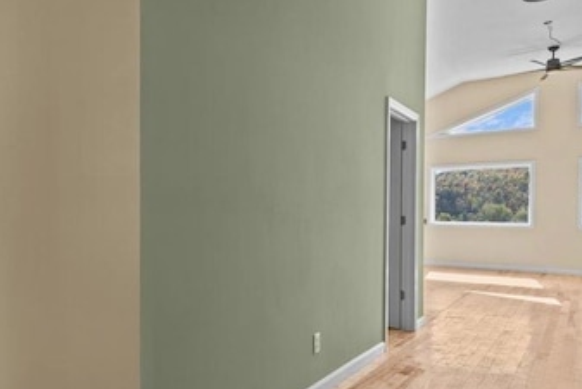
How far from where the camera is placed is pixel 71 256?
2048 mm

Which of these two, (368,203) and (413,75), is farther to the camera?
(413,75)

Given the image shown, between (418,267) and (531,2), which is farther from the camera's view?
(531,2)

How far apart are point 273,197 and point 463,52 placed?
7.02 metres

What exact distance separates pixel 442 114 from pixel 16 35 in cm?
950

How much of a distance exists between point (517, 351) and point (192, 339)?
11.0 feet

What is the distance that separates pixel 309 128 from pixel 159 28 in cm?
136

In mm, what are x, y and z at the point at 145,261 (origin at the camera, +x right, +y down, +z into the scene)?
(-565, 261, 1850)

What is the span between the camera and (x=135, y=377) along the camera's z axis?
183cm

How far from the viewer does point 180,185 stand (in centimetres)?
203

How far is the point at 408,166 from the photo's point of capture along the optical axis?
5.06 metres

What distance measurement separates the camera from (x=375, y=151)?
162 inches

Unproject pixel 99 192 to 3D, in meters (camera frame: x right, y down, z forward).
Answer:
(-0.79, -0.01, 1.95)

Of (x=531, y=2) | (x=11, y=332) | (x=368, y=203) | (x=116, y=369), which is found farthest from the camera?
(x=531, y=2)

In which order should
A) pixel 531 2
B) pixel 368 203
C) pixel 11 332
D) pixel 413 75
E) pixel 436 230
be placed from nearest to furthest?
pixel 11 332 → pixel 368 203 → pixel 413 75 → pixel 531 2 → pixel 436 230

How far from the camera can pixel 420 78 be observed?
5.29 metres

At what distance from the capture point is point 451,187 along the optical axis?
10.7m

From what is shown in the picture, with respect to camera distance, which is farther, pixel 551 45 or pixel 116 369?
pixel 551 45

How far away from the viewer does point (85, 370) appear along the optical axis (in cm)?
199

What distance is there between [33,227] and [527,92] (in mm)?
9671

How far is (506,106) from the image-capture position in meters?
10.2

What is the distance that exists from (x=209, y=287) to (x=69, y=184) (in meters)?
0.77

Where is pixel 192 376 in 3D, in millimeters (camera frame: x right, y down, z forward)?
(-435, 792, 2091)
